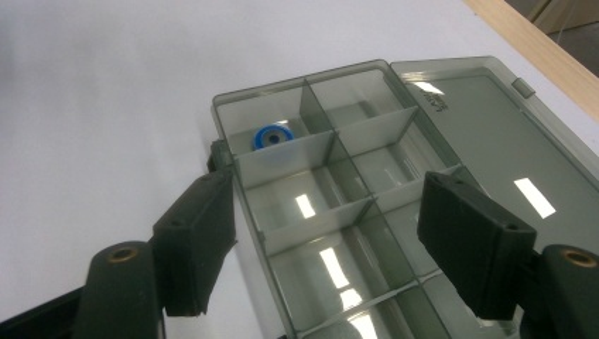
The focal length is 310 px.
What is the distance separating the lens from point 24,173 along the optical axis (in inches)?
7.94

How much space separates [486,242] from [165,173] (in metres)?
0.196

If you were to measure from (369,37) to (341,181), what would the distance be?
183mm

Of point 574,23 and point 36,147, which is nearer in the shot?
point 36,147

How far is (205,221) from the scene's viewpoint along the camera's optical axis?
0.245 ft

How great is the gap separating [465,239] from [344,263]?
119 mm

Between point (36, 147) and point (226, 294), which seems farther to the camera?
point (36, 147)

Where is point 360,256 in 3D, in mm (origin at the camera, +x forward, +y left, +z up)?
(193, -39, -55)

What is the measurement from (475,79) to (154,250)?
306 millimetres

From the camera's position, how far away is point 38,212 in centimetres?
19.0

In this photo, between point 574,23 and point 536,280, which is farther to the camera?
point 574,23

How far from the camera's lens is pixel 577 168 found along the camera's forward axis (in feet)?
0.808

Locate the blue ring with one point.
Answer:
[273,134]

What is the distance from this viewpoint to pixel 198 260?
70 mm

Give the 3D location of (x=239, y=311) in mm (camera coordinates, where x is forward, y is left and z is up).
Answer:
(173, 34, -80)

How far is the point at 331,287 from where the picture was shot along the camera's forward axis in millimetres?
183

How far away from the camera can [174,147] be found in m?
0.223

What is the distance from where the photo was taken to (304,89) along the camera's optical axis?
0.705 ft
